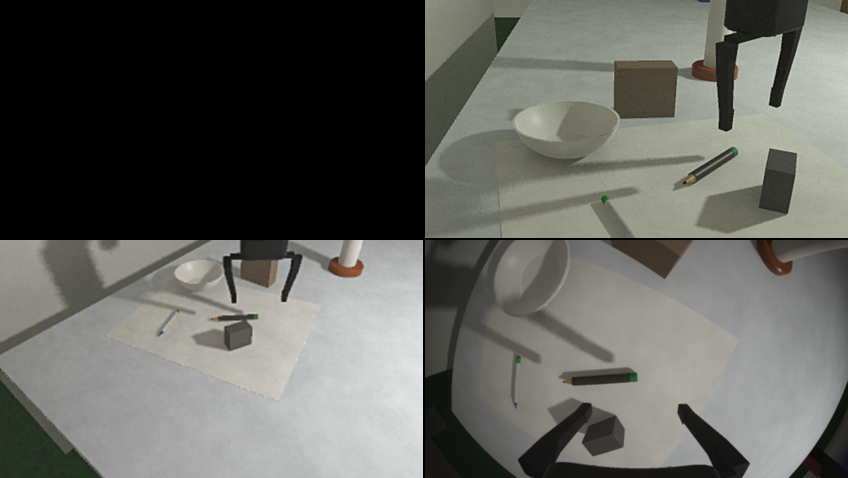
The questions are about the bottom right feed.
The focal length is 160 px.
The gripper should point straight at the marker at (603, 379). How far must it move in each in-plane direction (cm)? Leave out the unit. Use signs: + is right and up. [-4, 2]
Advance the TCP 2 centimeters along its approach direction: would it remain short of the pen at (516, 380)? yes
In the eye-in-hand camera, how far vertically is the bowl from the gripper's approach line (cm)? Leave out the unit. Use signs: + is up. 17
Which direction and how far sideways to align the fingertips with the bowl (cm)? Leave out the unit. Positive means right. -16
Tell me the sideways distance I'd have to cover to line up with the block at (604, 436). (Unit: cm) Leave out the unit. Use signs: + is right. -4
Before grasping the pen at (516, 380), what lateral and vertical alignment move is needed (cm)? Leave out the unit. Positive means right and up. [-19, 1]
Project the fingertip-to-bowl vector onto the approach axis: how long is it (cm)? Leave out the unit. 5
